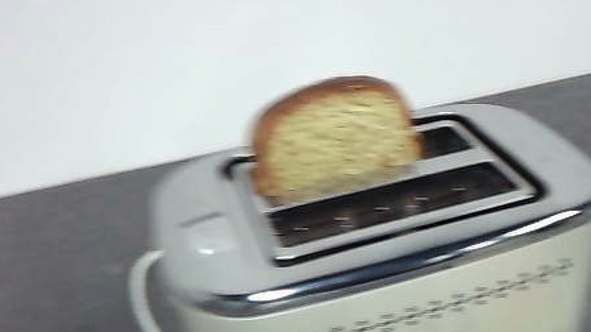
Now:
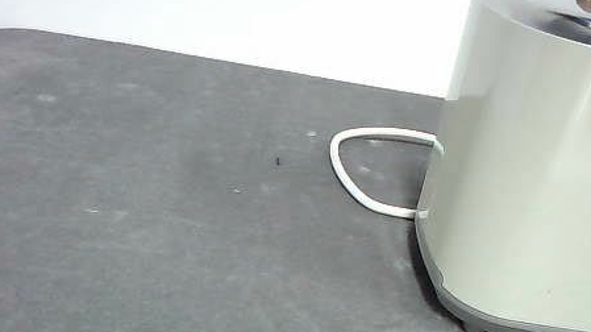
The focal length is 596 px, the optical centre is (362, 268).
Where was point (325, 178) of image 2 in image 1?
out of view
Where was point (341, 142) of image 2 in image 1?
[147, 270]
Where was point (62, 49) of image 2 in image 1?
out of view
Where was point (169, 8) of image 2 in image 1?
out of view
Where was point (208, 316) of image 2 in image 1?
out of view
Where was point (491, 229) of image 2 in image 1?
out of view
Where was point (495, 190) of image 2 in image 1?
out of view
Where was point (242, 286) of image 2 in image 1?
out of view
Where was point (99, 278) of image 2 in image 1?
out of view
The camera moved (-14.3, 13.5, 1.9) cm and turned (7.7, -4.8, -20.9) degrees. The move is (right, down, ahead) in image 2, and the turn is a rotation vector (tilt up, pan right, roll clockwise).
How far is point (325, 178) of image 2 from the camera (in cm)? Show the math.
Same point in image 1: out of view, so can't triangulate
Depth ≈ 50.9 cm
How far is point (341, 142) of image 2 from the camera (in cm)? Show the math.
Same point in image 1: (147, 270)
Lens distortion: small
With the camera's turn undone = (147, 270) rotated by (-7.7, 4.8, 20.9) degrees = (199, 281)
Disparity in x = 199 - 341 = -142 px
Pixels from centre = 199 - 362 = -163 px
Depth = (focal length * move right - pixels from centre * move ahead) / disparity = (596 * (-14.3) - (-163) * 1.9) / (-142) = (-8522.8 - (-309.7)) / (-142) = -8213.1 / (-142) = 57.8 cm
